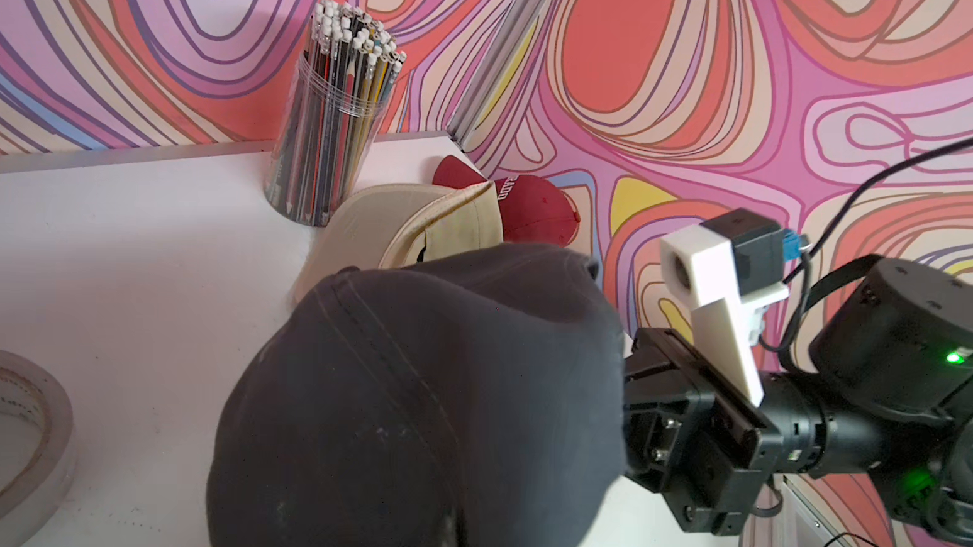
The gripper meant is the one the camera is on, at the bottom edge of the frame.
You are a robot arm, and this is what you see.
### I'm aiming for the green light at pixel (x=954, y=357): left or right from here?
right

### The gripper needs to line up with the blue plug at pixel (x=794, y=246); what side-to-side move does that take? Answer in cm. Number only. Positive means right.
15.0

### What depth does the camera see the green light at pixel (x=954, y=357) at? Answer in cm. Number only.
19.9

